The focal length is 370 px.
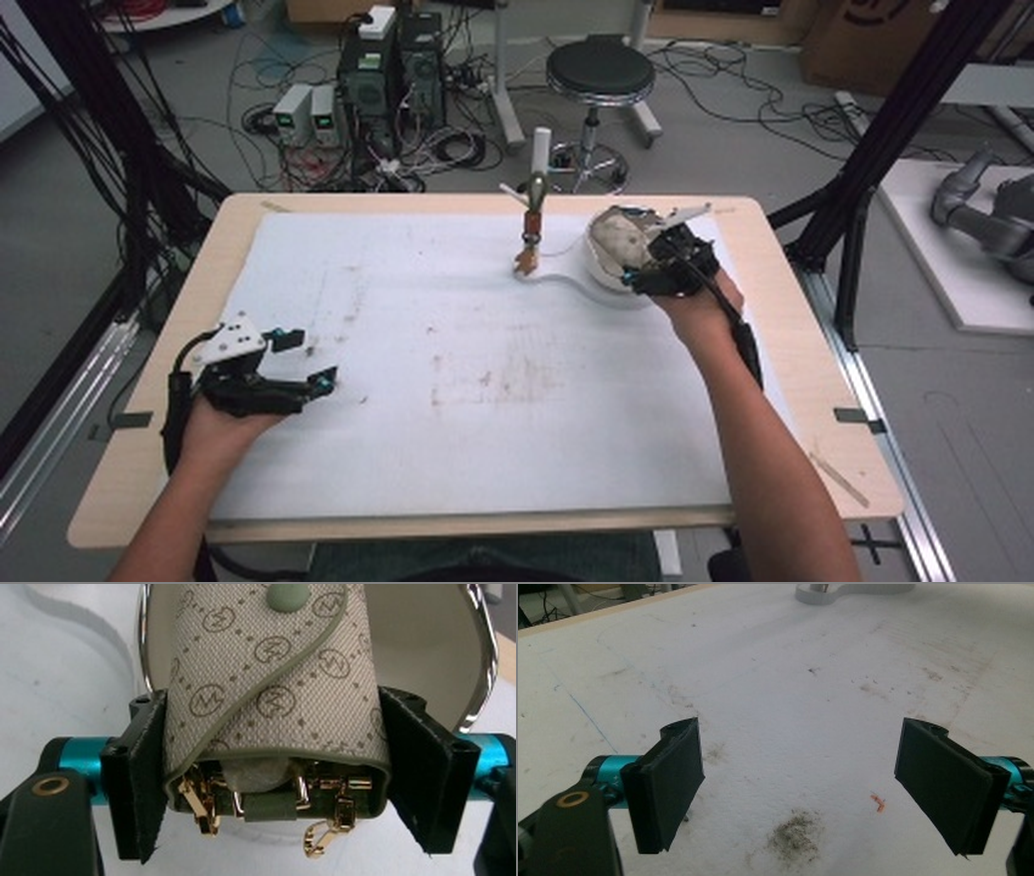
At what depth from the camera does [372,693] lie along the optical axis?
0.098 metres

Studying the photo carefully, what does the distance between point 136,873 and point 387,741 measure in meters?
0.126

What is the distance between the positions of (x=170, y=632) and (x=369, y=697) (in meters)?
0.082

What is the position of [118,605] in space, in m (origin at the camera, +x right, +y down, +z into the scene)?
(-0.079, -0.070, 0.202)

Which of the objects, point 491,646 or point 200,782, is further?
point 491,646

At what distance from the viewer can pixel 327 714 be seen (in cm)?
8.8

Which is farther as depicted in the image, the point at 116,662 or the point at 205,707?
the point at 116,662

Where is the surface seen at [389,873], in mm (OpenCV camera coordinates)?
(70, 77, 196)

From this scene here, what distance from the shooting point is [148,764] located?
0.083 m

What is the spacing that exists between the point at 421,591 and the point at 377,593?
0.062 feet

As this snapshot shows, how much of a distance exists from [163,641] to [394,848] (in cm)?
16.3

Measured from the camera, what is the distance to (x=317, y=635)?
93 millimetres

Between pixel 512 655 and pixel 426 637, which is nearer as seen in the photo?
pixel 426 637

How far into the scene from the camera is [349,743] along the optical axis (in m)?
0.087

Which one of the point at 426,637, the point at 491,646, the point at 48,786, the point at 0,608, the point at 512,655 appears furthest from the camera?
the point at 512,655

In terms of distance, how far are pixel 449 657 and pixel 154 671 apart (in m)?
0.119

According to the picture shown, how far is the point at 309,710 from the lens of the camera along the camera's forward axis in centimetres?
8.8

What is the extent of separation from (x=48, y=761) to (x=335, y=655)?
0.075 meters

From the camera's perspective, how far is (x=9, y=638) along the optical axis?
0.627 feet

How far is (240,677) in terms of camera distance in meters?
0.091

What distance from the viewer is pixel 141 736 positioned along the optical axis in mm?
82

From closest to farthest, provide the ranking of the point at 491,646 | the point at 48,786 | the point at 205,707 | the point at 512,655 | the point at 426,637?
the point at 48,786 < the point at 205,707 < the point at 491,646 < the point at 426,637 < the point at 512,655

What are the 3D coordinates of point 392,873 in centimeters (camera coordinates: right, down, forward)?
(7.2, 7.7, 19.6)
